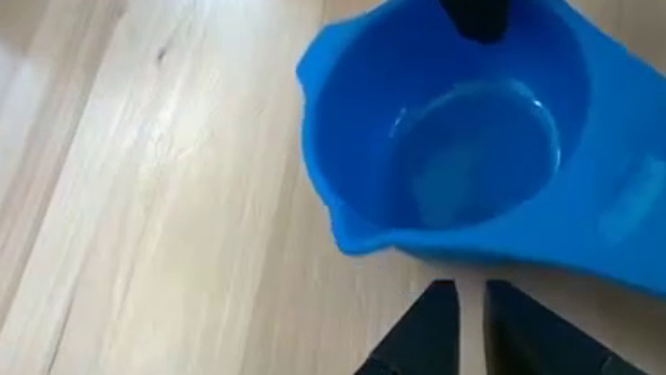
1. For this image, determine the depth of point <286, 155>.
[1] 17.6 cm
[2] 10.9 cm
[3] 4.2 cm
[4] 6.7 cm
1
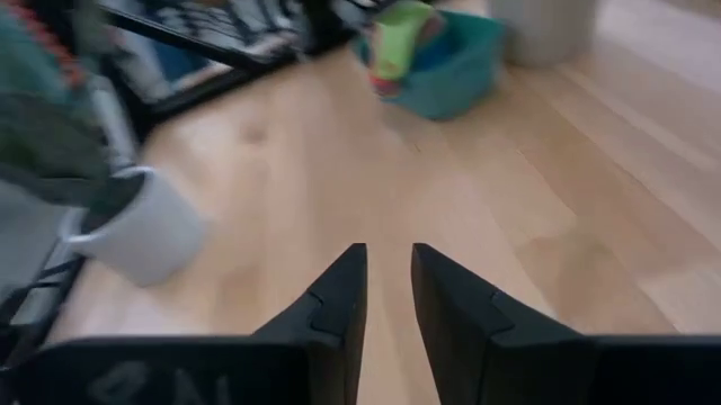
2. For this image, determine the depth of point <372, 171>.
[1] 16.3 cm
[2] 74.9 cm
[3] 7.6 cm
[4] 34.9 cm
4
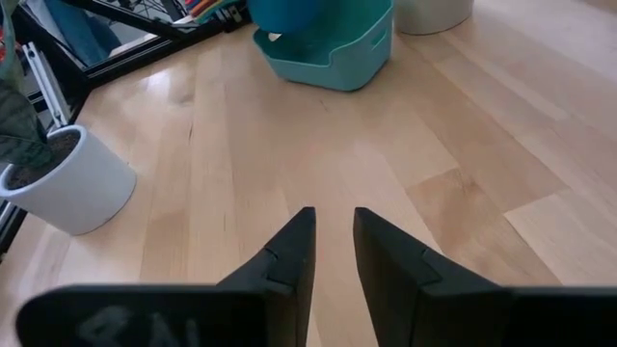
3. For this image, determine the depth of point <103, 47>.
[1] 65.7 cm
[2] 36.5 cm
1
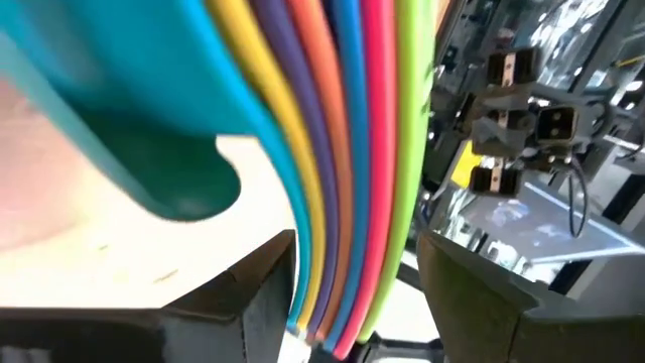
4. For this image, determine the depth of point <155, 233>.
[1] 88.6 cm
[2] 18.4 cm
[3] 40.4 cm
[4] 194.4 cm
2
